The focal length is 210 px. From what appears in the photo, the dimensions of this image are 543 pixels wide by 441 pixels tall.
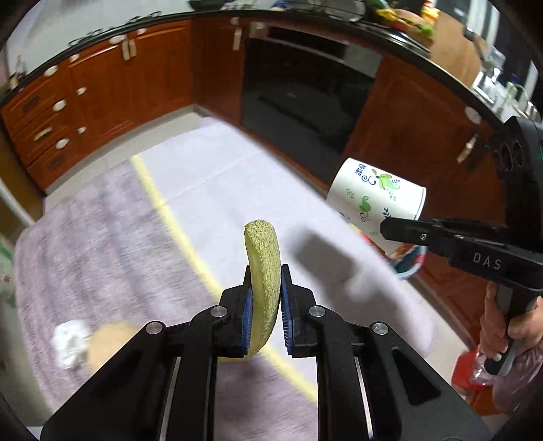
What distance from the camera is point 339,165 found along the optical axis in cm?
78.3

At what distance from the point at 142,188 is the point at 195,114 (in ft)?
4.132

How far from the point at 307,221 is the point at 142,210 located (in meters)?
0.251

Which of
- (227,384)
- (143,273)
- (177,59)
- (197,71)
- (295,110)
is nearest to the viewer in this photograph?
(227,384)

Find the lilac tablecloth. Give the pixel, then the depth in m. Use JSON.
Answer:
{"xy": [136, 237], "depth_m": 0.253}

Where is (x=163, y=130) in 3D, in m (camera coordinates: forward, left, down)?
(1.164, 0.688, -0.595)

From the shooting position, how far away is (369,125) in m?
0.587

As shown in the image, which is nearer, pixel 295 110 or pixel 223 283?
pixel 223 283

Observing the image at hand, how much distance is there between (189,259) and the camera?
0.821 feet

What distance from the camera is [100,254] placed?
0.750 feet

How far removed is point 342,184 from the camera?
0.601 feet

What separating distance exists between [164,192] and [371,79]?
2.117ft

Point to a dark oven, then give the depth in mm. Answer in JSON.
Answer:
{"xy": [299, 95], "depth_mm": 716}

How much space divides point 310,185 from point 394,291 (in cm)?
77.0

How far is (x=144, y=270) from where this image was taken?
231mm

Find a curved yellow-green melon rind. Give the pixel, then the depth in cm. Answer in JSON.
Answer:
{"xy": [263, 268], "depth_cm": 9.5}

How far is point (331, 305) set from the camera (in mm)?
238

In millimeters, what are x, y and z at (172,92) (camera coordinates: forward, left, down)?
(1061, 613, -823)

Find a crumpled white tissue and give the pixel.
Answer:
(70,343)

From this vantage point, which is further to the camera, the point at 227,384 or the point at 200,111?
the point at 200,111

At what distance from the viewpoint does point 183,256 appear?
0.251 meters
